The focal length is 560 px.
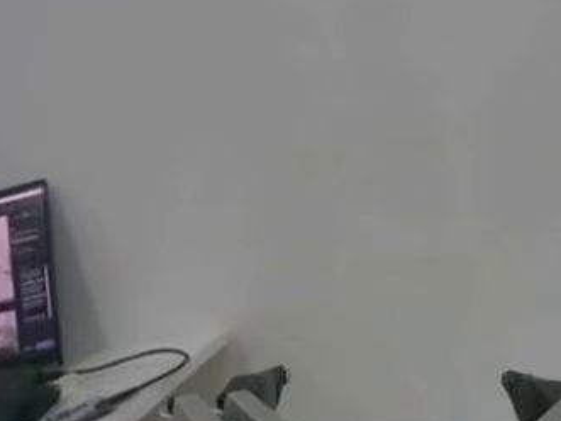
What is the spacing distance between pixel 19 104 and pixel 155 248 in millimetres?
287

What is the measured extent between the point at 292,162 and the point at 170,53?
22.2 centimetres

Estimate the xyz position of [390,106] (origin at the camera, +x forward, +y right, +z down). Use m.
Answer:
(0.690, 0.138, -0.129)

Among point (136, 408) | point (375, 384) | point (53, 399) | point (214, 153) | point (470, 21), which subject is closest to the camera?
point (136, 408)

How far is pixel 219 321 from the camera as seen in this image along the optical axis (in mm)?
778

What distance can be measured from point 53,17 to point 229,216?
0.373 m

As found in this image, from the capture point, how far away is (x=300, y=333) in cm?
74.0

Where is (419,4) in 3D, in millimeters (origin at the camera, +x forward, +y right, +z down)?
(674, 170, -251)

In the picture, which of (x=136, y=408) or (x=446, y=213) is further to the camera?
(x=446, y=213)

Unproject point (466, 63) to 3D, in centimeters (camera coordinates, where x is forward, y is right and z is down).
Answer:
(65.7, 22.6, -17.8)

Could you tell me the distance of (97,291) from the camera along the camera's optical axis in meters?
0.838

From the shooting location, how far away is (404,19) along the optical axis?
2.234 ft

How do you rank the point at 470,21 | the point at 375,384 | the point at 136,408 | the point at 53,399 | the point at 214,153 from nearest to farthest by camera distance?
1. the point at 136,408
2. the point at 53,399
3. the point at 470,21
4. the point at 375,384
5. the point at 214,153

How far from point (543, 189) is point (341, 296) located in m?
0.286

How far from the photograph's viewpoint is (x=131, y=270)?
81.9 cm

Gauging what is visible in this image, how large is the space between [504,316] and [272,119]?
38.8 cm

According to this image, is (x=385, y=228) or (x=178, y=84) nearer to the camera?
(x=385, y=228)

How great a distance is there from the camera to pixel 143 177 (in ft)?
2.649

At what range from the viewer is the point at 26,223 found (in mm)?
842

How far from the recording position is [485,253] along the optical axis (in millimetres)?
656

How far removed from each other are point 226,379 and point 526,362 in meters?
0.402

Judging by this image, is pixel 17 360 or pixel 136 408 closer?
pixel 136 408

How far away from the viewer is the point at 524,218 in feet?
2.095
